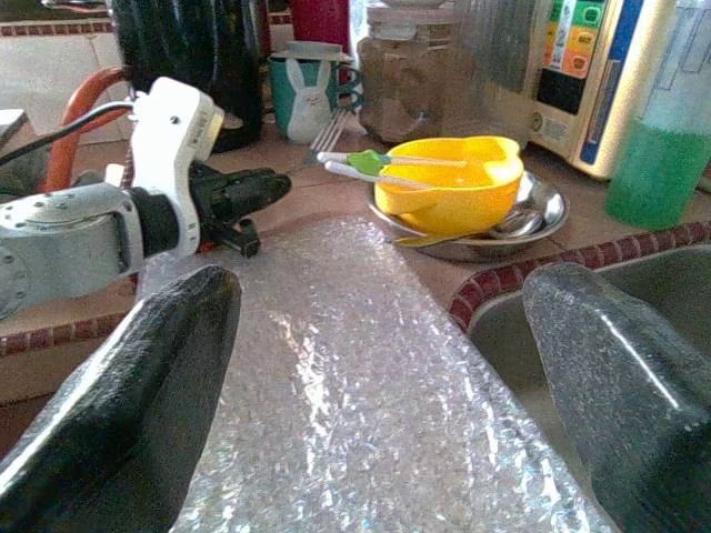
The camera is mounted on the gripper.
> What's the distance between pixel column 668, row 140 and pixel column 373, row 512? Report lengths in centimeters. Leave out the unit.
33.8
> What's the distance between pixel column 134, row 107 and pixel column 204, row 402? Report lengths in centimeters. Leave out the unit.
28.3
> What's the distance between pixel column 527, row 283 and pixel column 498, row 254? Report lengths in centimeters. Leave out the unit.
23.8
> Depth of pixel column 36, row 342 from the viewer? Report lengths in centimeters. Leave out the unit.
42.7
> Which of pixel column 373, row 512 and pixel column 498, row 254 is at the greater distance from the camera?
pixel column 498, row 254
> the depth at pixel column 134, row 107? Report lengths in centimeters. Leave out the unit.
29.9
